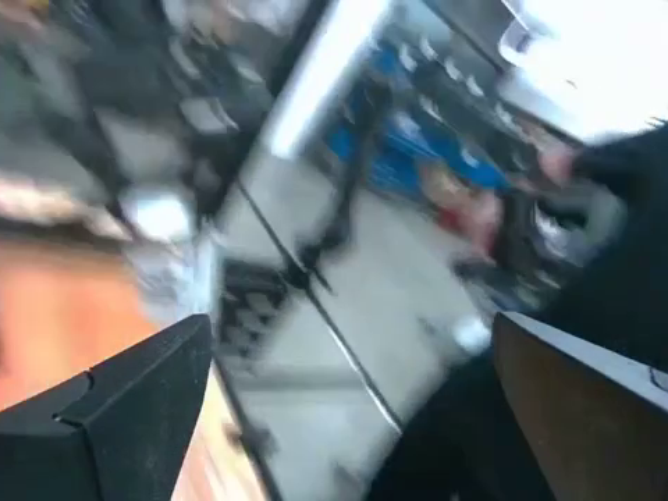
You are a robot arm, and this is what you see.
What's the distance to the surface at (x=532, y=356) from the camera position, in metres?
0.092 m.
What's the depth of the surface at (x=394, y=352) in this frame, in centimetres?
264.5 cm or so.
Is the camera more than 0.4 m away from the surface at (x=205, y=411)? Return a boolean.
true
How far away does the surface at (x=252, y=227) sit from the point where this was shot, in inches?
It's roughly 117.8 in from the lens.
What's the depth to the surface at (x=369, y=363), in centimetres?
241.2 cm from the camera.
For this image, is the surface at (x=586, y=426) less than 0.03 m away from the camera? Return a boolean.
false
